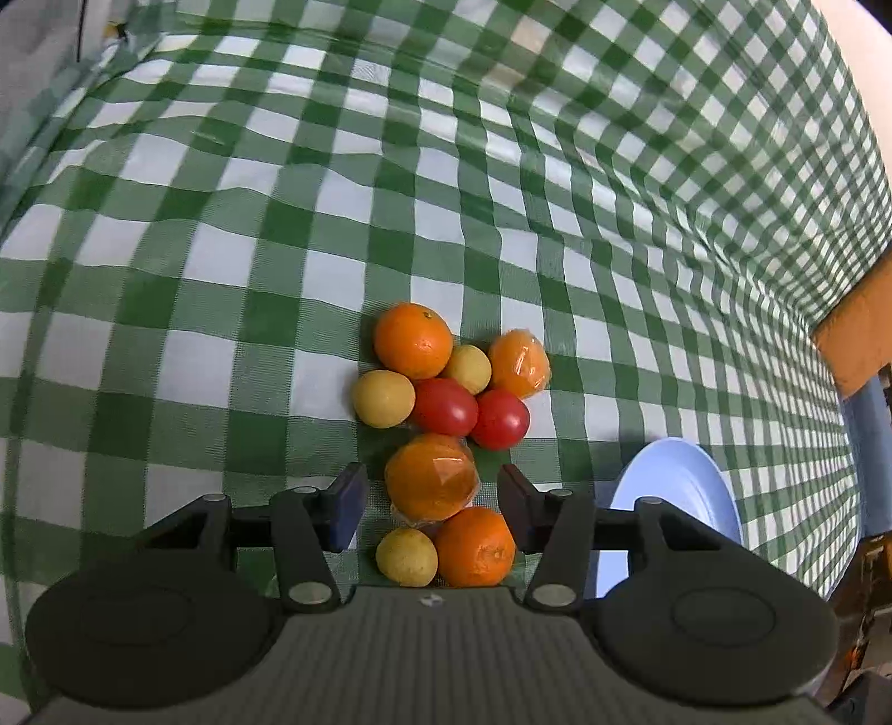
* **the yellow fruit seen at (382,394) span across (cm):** 3
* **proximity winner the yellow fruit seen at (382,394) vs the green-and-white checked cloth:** yellow fruit
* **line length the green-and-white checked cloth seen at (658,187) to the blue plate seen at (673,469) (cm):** 38
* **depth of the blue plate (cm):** 27
